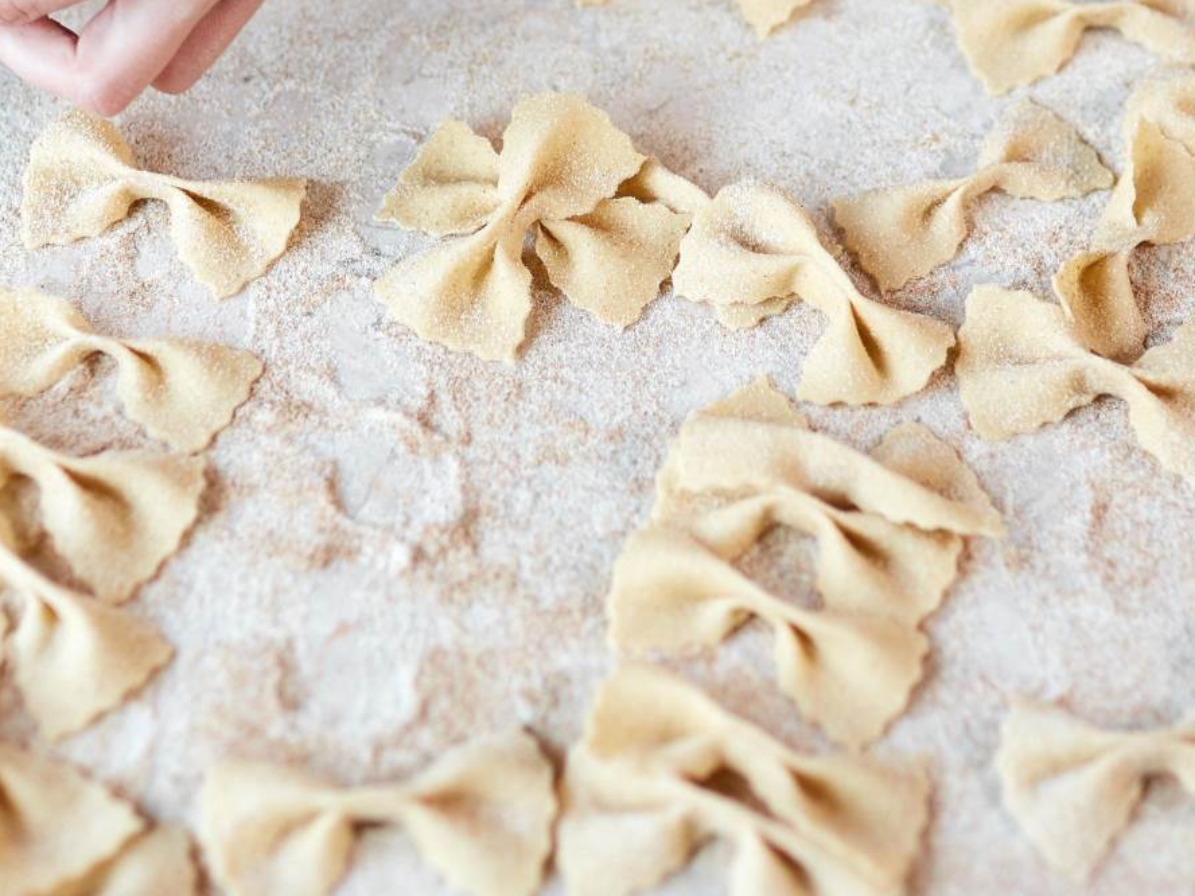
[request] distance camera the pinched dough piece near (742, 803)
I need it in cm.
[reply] about 47.1cm
